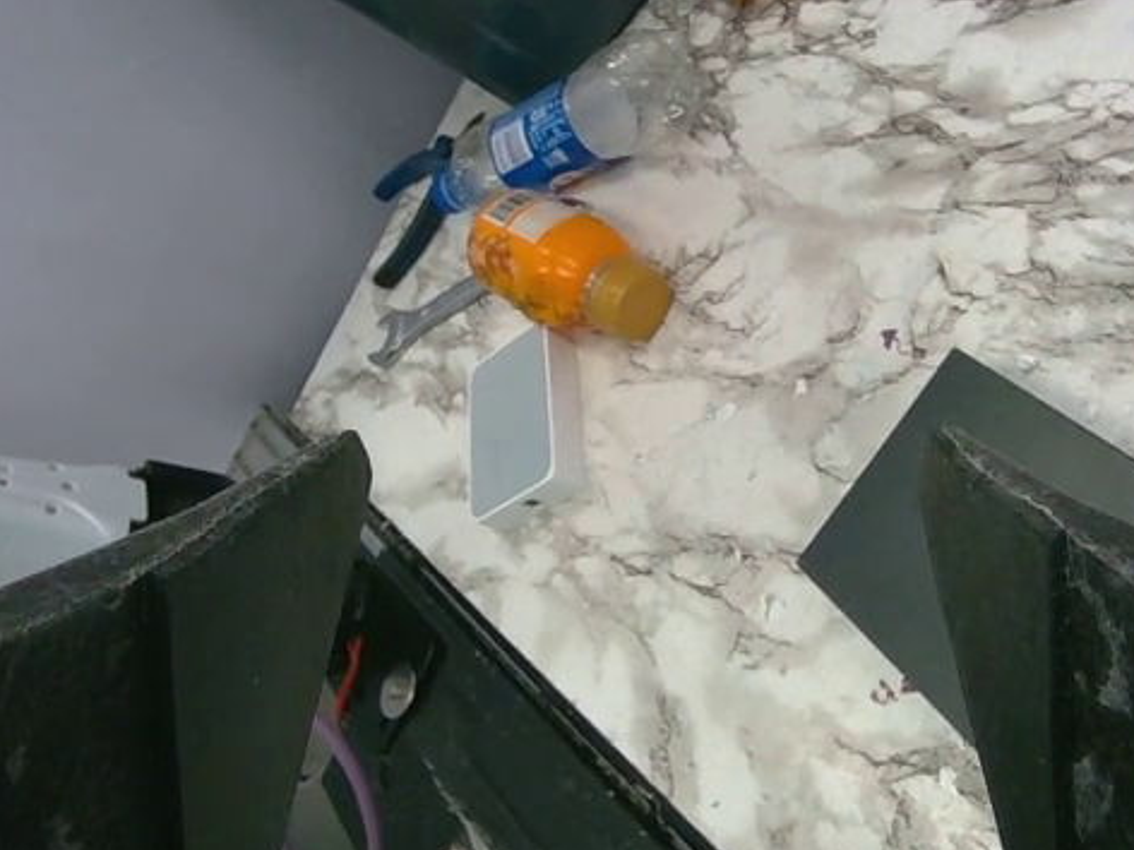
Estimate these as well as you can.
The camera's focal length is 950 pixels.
The width across the small orange bottle located at 541,250 works out to 0.063 metres.
Seen from the camera, the small orange bottle located at 541,250 lies at a depth of 0.488 metres.
